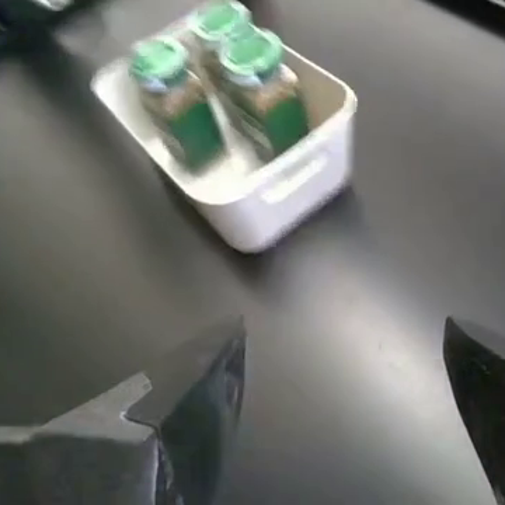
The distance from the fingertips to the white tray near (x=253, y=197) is 21.0 cm.
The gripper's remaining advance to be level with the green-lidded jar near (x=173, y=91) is 26.2 cm.
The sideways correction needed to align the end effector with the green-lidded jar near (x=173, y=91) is 10.9 cm to the left.
